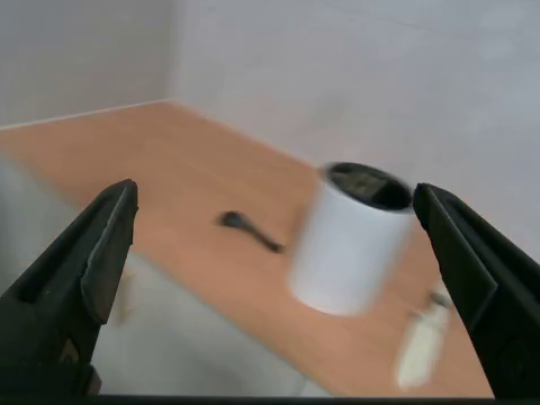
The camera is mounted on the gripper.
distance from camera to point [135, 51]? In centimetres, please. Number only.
100.5
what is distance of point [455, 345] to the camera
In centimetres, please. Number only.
56.8
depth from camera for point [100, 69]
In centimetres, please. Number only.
94.7
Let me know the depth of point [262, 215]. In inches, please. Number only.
29.8
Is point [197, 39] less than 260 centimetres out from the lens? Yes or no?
yes
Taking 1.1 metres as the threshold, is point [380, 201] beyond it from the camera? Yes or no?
no
